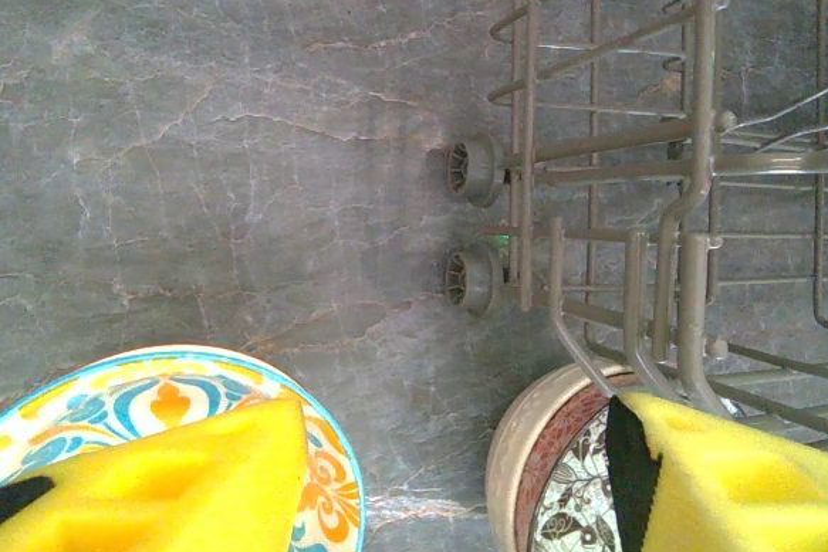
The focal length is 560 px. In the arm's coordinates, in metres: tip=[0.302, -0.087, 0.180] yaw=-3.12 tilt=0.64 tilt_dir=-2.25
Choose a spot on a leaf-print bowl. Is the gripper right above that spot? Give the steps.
Leaf-print bowl: at (547, 415)
Spot straight below the gripper: (293, 307)
Error right in the image ≈ 0.090 m
Error up in the image ≈ -0.042 m
Image right, in the arm's axes = (cos(yaw), sin(yaw)) = (cos(-3.12), sin(-3.12)) = (-1.000, -0.022)
Image up, in the arm's axes = (-sin(yaw), cos(yaw)) = (0.022, -1.000)
Move = error right × image right + error up × image up = 0.090 × (-1.000, -0.022) + (-0.042) × (0.022, -1.000) = (-0.091, 0.040) m
Goal = tip + move = (0.302, -0.087) + (-0.091, 0.040) = (0.211, -0.047) m
Distance to move = √((-0.091)² + 0.040²) = 0.099 m
Lined up (within 0.02 m)? 0.099 ≥ 0.02, so no
